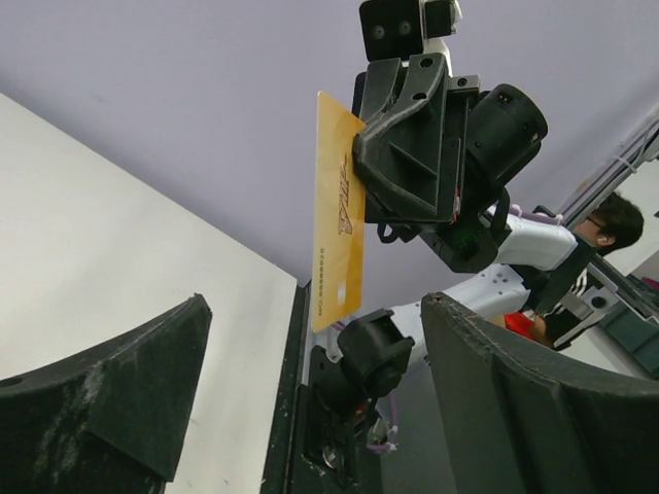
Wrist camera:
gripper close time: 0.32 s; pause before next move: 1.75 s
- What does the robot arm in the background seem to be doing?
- It seems to be holding out a card, perhaps to pass it to the other gripper.
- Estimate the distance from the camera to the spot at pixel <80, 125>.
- 67.4 centimetres
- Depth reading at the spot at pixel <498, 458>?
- 8.2 centimetres
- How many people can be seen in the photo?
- One person can be seen.
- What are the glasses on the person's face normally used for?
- They are normally used to help someone see more clearly.
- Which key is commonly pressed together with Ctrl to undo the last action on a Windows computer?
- The Z key
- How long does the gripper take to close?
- 0.32 s
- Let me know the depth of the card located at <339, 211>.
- 16.6 centimetres
